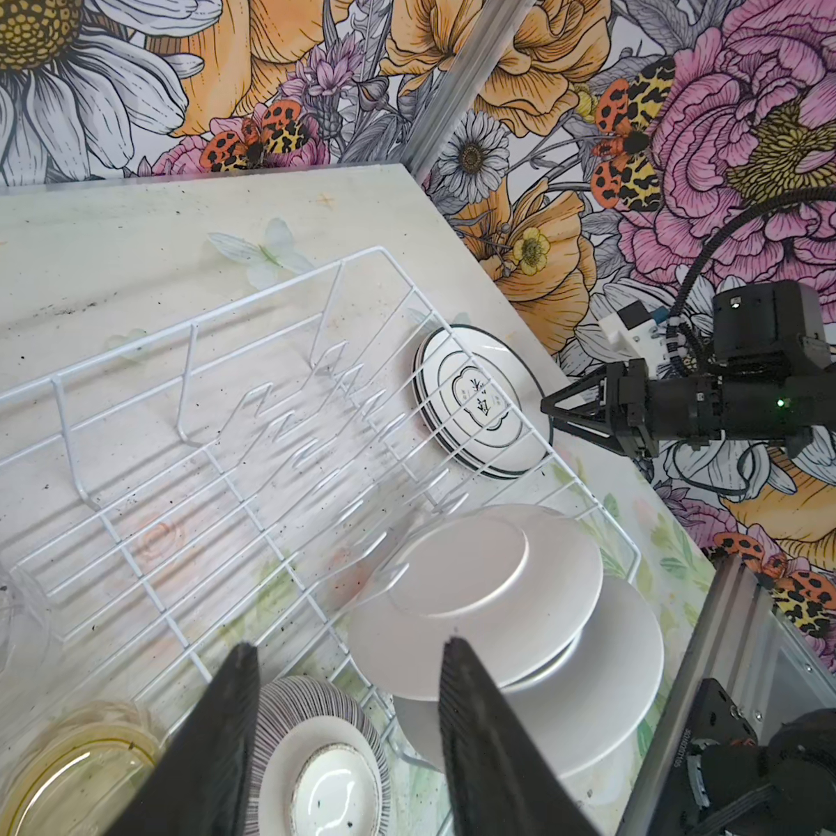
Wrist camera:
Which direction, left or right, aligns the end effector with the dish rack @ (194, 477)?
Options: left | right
left
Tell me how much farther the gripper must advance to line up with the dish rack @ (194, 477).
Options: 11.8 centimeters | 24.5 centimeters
24.5 centimeters
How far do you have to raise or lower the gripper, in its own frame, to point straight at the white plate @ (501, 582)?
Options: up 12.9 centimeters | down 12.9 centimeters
down 12.9 centimeters
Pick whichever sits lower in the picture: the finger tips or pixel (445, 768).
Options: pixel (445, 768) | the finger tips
pixel (445, 768)
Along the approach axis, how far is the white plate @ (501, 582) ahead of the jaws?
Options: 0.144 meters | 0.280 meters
0.144 meters
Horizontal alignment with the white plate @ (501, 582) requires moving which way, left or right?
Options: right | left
right
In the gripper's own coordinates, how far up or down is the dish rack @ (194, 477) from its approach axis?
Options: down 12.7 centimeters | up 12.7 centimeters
down 12.7 centimeters
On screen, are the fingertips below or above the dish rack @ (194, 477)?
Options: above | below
below
